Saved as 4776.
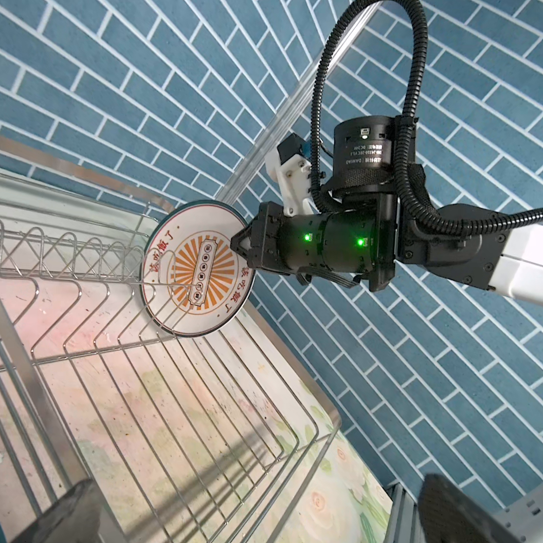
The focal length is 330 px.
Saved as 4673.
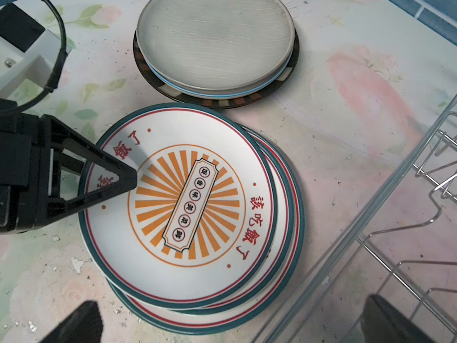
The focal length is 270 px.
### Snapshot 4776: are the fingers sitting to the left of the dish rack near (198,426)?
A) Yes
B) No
B

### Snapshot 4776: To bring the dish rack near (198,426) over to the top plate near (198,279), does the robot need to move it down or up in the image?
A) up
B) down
A

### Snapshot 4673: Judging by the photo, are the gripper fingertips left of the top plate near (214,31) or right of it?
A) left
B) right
B

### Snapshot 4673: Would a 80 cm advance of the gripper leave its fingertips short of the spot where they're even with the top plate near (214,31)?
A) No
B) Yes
A

